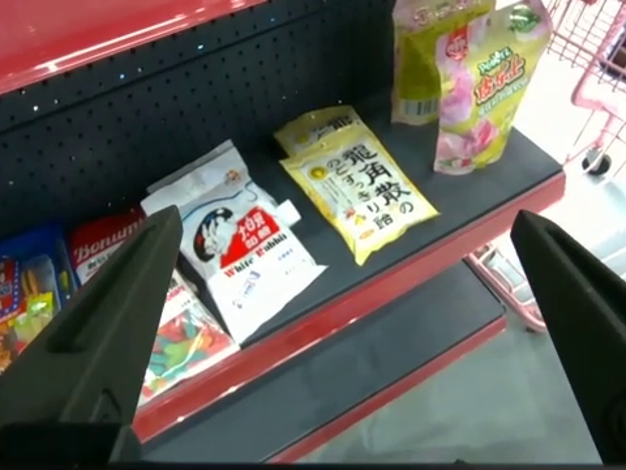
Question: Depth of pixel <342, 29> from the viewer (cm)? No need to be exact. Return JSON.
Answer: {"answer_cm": 61}

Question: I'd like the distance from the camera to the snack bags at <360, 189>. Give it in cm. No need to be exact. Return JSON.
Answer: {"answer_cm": 58}

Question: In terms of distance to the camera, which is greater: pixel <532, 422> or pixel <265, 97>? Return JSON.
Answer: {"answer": "pixel <532, 422>"}

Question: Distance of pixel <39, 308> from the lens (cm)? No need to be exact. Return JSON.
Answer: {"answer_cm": 50}

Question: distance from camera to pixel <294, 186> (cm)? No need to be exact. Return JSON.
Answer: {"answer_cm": 61}

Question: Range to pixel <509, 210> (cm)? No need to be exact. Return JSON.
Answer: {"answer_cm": 60}

